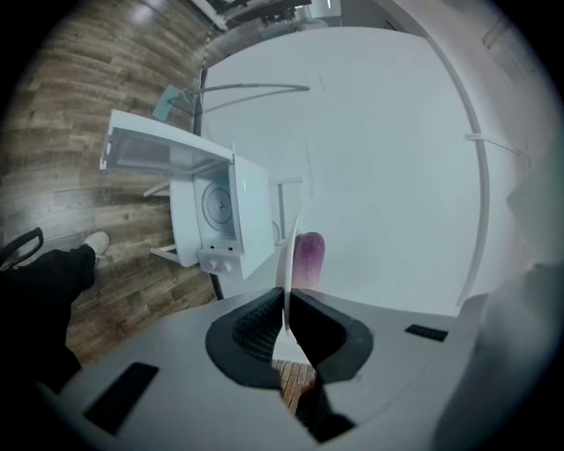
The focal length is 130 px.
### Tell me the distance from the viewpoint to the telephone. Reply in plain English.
I can't see the telephone here.

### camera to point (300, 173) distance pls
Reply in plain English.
67.7 centimetres or so.

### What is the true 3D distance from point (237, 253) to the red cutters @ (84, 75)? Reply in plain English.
I don't see the red cutters anywhere in the frame.

